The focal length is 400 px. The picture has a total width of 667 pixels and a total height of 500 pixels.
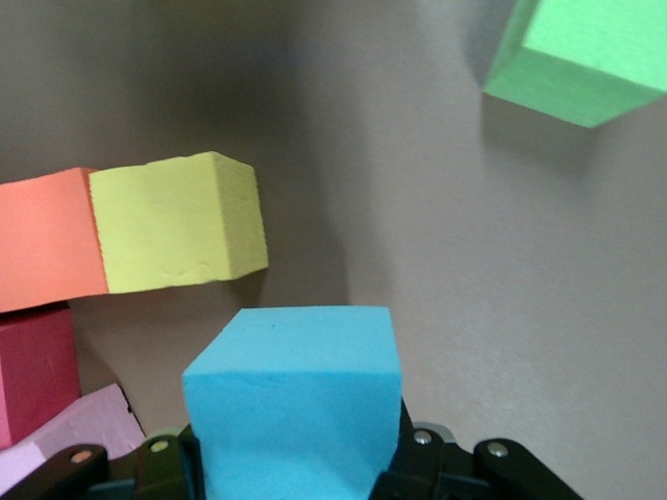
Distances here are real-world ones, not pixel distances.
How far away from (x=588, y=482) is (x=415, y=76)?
0.249 meters

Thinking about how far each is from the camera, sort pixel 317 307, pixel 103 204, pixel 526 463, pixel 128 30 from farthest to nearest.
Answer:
pixel 128 30 > pixel 103 204 > pixel 317 307 > pixel 526 463

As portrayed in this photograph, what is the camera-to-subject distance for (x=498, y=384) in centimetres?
22.9

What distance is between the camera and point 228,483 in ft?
0.371

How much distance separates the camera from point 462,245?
0.743ft

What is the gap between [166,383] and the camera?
0.253 m

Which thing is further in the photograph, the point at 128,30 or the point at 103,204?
the point at 128,30

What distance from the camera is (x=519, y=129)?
0.719 feet

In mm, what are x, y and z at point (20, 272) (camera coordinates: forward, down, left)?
(198, 10, 156)

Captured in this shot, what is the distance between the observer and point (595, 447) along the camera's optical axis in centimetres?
22.4

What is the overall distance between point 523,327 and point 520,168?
0.291ft

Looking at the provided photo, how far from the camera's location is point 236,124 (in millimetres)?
238

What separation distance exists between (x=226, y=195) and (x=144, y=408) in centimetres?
16.1

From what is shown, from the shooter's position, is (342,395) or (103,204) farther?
(103,204)

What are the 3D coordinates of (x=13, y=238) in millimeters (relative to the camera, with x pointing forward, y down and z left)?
(197, -7, 159)

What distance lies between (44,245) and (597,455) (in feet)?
1.031

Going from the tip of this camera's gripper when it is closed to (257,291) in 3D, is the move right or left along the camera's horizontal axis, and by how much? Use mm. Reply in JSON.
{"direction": "left", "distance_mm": 36}

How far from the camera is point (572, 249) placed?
22.0 centimetres

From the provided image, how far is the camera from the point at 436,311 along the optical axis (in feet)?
0.756

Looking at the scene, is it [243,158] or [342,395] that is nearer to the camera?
[342,395]

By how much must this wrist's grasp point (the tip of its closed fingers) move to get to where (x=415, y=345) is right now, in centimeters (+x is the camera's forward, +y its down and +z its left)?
(6.9, -0.6, -5.7)

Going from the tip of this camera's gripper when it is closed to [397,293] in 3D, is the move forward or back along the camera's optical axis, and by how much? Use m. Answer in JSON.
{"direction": "forward", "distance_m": 0.069}

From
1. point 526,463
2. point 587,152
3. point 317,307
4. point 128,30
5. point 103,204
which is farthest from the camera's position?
point 128,30

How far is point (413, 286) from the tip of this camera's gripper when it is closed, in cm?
9.6

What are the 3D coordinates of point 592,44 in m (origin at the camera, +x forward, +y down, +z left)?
(0.162, -0.084, -0.104)

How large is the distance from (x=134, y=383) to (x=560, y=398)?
25.6cm

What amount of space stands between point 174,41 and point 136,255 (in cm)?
13.8
